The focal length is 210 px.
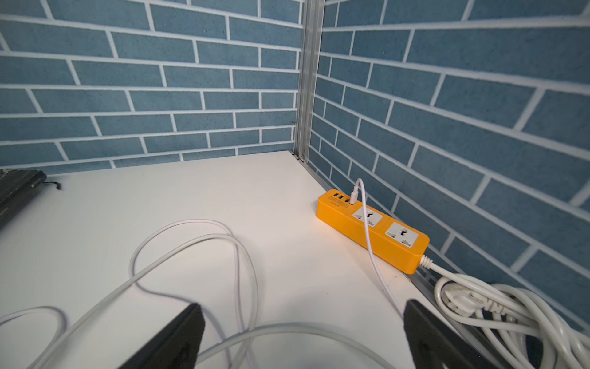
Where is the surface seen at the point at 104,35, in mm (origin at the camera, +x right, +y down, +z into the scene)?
(-310, -230, 333)

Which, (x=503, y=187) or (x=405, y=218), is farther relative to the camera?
(x=405, y=218)

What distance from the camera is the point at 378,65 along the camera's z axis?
35.2 centimetres

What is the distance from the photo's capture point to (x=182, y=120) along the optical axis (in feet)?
1.419

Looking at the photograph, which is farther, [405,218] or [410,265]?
[405,218]

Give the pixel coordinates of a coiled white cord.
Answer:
[511, 306]

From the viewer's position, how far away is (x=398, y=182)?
0.347m

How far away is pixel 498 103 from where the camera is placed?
0.707 feet

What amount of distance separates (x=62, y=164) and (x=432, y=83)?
64.6 cm

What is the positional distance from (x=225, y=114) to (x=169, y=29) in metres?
0.157

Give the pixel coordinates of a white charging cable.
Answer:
(192,242)

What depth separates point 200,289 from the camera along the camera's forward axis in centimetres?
22.6

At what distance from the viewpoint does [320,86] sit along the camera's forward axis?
504 mm

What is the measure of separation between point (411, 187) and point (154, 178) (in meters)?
0.453

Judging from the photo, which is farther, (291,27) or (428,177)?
(291,27)

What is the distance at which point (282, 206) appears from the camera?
0.358 meters

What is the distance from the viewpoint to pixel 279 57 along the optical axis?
44.0cm

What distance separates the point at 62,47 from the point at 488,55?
0.581 metres

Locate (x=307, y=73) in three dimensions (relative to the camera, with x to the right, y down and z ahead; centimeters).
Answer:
(2.5, -25.0, 47.8)

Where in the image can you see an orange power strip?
[373,230]
